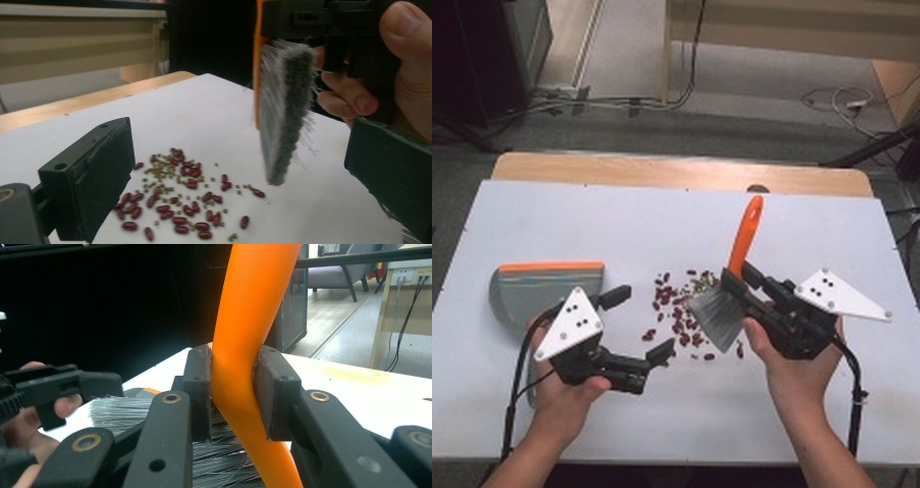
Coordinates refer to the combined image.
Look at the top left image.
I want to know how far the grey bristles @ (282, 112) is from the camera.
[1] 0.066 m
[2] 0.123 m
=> 2
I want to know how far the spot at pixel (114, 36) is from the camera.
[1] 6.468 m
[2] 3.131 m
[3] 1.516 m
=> 3
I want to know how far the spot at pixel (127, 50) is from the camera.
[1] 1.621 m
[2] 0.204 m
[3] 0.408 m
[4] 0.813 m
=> 1
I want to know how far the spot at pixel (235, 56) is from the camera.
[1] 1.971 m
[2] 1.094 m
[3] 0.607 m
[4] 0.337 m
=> 2
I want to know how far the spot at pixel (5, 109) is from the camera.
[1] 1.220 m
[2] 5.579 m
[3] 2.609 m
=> 1
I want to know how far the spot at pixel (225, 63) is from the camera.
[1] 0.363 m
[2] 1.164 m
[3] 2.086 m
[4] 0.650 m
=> 2
